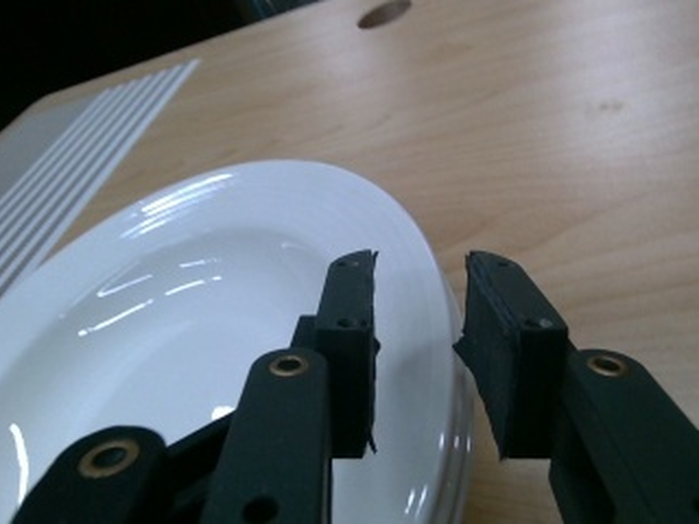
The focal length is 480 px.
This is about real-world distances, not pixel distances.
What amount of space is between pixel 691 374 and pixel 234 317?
158 mm

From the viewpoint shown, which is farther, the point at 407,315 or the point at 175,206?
the point at 175,206

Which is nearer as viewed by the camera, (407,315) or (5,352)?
(407,315)

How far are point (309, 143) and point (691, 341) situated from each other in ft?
0.775

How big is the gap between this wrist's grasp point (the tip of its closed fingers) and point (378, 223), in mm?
41

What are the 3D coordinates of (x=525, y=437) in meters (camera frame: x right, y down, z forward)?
(0.028, 0.028, 0.074)

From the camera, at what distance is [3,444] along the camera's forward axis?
189 millimetres

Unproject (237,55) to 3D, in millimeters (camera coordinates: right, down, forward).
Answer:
(-111, -206, 481)

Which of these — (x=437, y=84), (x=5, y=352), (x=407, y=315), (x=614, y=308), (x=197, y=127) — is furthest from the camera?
(x=197, y=127)

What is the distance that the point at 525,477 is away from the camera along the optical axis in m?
0.133

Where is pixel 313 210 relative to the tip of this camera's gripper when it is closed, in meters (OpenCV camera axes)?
(-0.029, -0.025, 0.058)

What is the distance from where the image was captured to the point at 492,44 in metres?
0.294

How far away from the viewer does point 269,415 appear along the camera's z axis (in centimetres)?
5.9

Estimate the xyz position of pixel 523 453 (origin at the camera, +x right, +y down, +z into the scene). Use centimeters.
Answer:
(2.8, 3.1, 7.4)

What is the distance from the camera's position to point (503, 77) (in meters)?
0.267

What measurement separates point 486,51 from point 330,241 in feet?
0.677

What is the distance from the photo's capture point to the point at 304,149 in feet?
0.998

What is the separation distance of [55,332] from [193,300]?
0.059m

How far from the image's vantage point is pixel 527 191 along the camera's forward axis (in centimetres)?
20.3

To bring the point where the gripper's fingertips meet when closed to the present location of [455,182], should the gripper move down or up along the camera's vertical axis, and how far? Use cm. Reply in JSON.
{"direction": "up", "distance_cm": 4.5}

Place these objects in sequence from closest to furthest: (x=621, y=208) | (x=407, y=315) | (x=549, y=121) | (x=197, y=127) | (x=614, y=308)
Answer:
(x=407, y=315) → (x=614, y=308) → (x=621, y=208) → (x=549, y=121) → (x=197, y=127)

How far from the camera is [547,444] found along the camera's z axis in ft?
0.241

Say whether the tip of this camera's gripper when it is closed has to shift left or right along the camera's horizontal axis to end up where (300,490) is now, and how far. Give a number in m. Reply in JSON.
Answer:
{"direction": "left", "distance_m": 0.021}

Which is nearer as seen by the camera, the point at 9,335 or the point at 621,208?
the point at 621,208

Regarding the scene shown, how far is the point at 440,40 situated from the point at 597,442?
326 millimetres

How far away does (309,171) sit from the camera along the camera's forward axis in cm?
18.2

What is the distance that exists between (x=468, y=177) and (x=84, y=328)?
0.183 m
